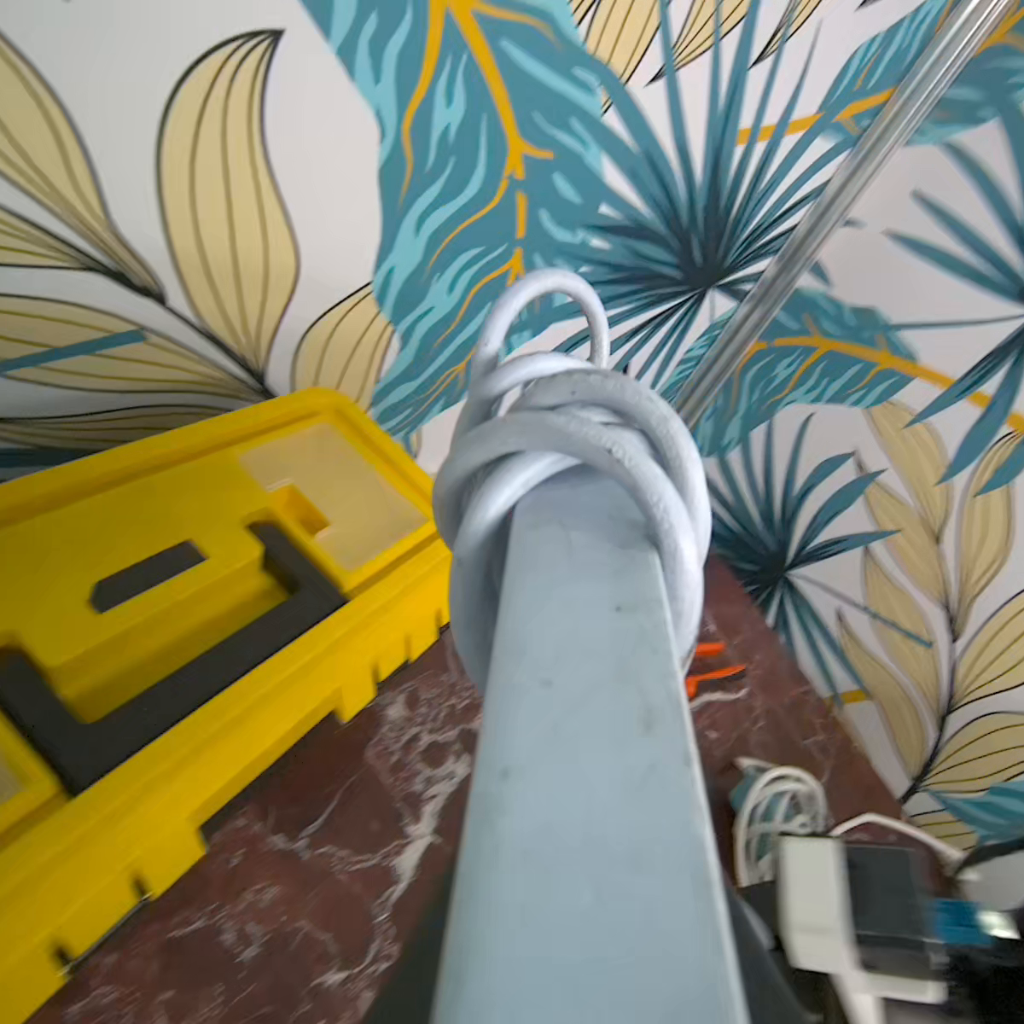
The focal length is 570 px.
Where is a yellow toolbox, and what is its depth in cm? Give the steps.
Pixel: (60, 652)
Opposite edges: (11, 482), (142, 899)
Apparent size = sqrt((142 - 11)**2 + (899 - 482)**2) = 437 px
Physical size ~ 17.6 cm
Distance = focal length * physical size / apparent size = 570 * 17.6 / 437 = 23.0 cm
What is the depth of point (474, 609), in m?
0.115
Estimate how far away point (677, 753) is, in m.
0.069
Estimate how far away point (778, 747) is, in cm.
66.4
